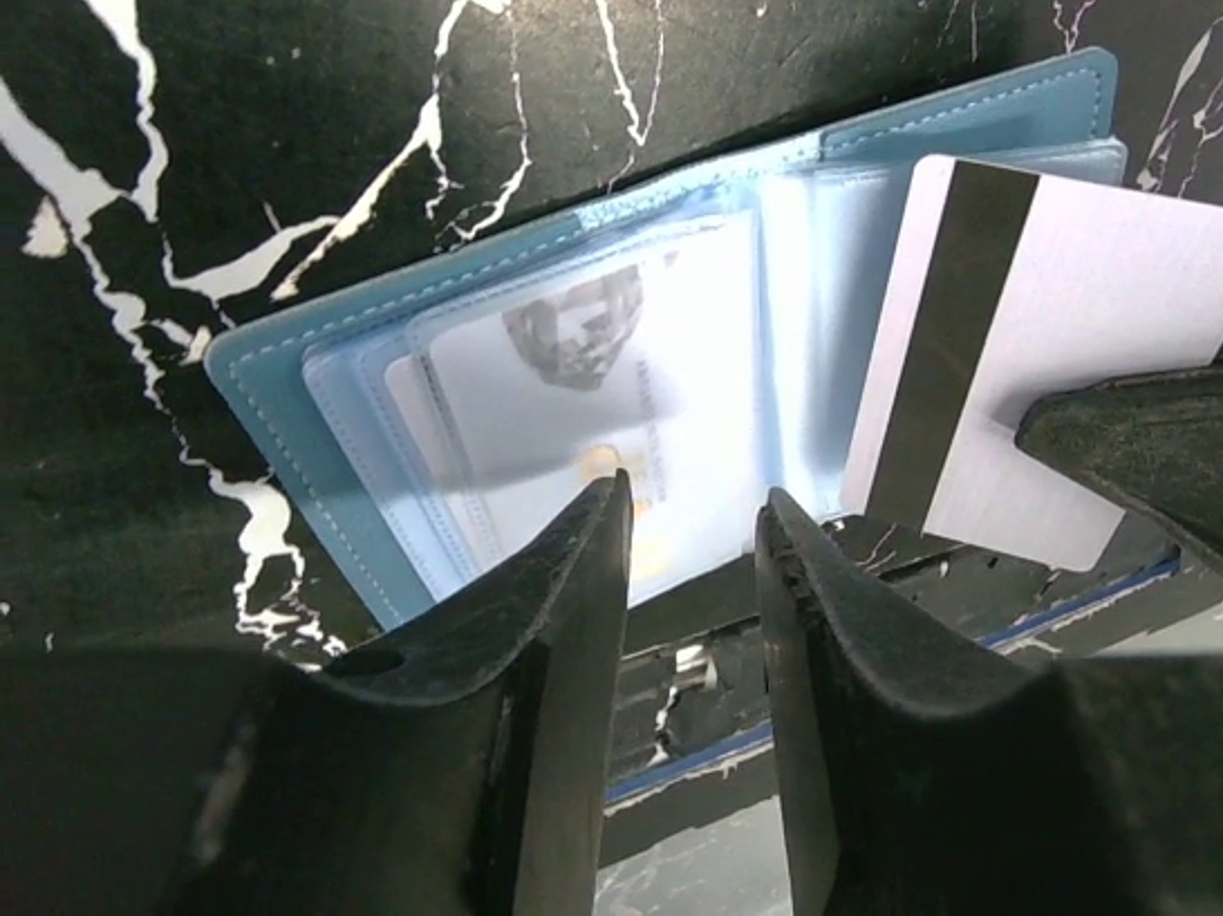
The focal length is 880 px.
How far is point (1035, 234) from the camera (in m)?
0.14
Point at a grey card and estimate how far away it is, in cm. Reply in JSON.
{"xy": [1096, 337], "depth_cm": 14.5}
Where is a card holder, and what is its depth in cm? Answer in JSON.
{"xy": [787, 265], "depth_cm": 15.7}
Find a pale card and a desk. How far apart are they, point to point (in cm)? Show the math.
Pale card: pixel (561, 379), depth ≈ 14.9 cm
Desk: pixel (449, 21), depth ≈ 11.2 cm
Offset in the image plane ≈ 4.7 cm
Depth offset = 14.9 − 11.2 = 3.7 cm
Straight-line distance = √(offset in the image plane² + depth offset²) = √(4.7² + 3.7²) = 6.0 cm
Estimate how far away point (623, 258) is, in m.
0.14
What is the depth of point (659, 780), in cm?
28.5
